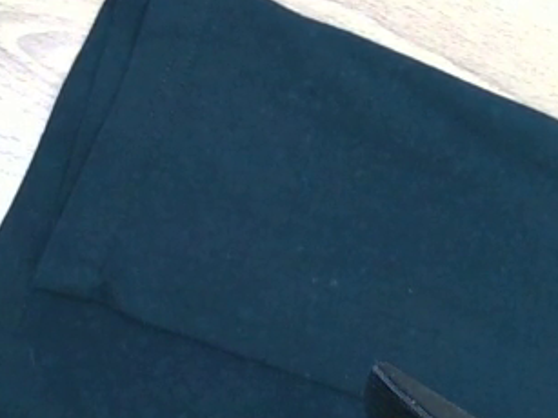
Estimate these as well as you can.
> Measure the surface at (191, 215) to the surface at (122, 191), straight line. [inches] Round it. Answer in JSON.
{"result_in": 1}
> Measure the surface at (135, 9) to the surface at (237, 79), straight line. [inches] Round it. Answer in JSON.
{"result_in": 2}
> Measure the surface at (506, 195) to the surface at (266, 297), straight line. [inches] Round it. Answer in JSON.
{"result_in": 4}
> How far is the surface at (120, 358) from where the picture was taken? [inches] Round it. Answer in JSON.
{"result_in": 10}
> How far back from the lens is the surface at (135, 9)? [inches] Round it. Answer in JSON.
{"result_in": 11}
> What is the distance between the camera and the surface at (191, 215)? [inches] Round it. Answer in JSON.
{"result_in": 11}
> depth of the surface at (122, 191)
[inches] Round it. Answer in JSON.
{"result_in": 11}
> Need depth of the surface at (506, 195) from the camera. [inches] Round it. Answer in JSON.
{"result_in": 11}
